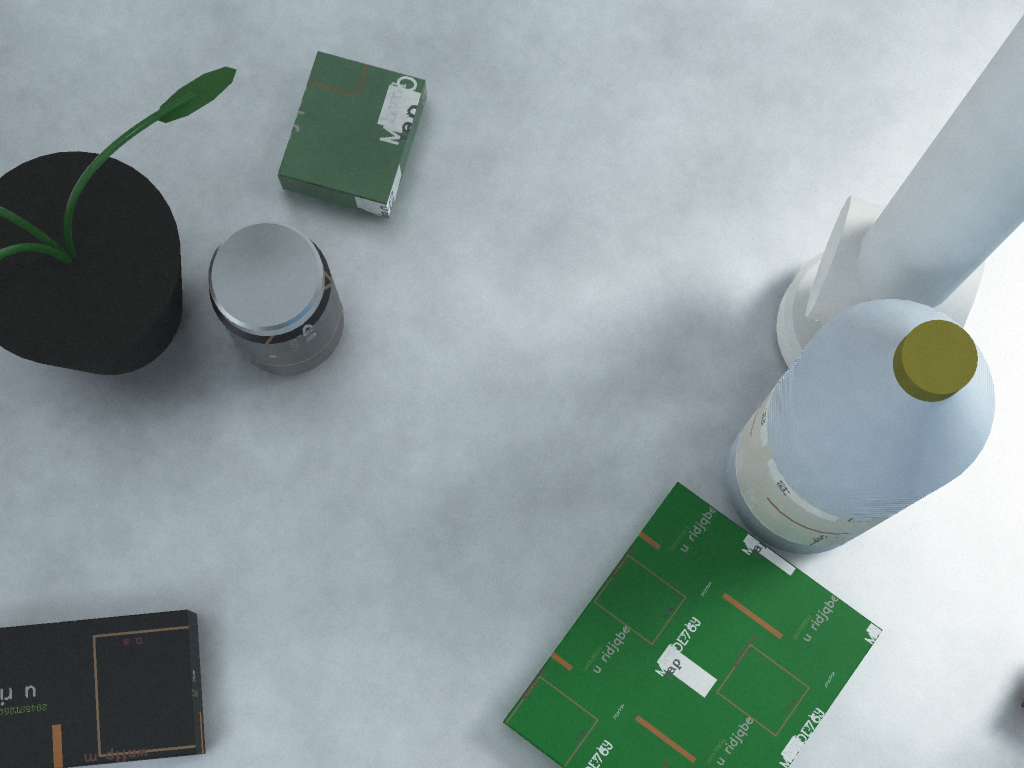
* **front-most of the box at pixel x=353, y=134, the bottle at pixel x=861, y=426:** the bottle
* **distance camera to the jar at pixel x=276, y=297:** 89.7 cm
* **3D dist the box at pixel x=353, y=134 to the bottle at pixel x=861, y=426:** 39.5 cm
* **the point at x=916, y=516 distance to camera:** 98.2 cm
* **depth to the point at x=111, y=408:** 99.1 cm
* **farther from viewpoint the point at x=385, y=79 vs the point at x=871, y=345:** the point at x=385, y=79
